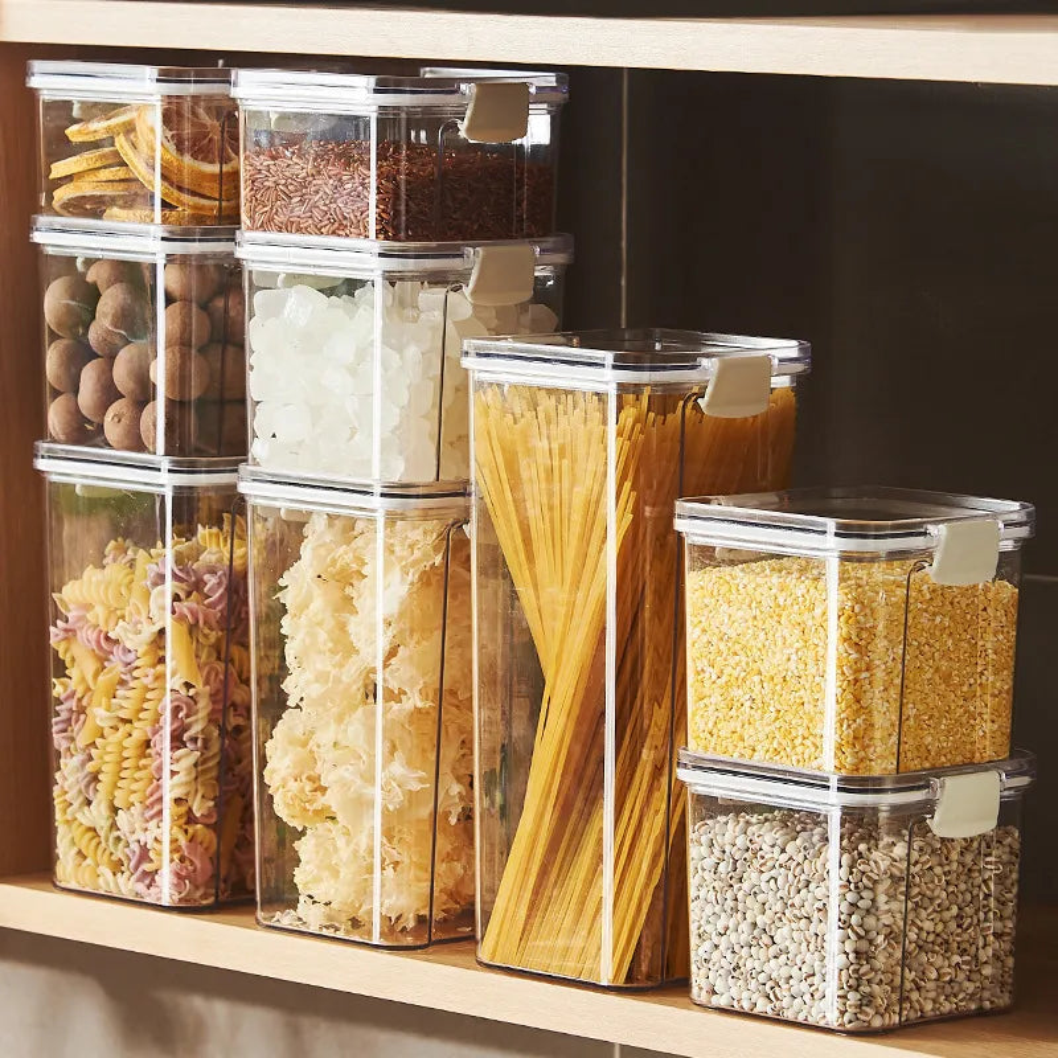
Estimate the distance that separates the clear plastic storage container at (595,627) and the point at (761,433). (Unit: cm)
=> The segment joining the clear plastic storage container at (595,627) and the point at (761,433) has a length of 10.3cm.
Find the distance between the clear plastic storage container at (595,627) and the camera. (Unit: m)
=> Along the camera's viewing axis, the clear plastic storage container at (595,627) is 1.317m out.
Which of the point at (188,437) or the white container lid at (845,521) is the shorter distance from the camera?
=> Between the point at (188,437) and the white container lid at (845,521), the one that comes first in depth is the white container lid at (845,521).
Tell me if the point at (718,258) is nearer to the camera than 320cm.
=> Yes.
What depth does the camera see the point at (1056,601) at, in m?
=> The distance between the lens and the point at (1056,601) is 1.422m.
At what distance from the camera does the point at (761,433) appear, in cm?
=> The point at (761,433) is at a depth of 133.1cm.
